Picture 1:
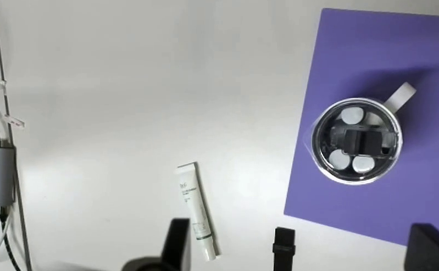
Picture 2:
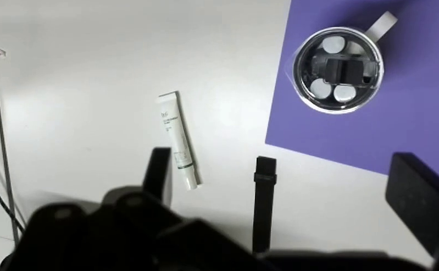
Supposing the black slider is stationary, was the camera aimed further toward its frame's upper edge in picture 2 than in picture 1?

no

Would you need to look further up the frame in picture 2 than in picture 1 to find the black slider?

yes

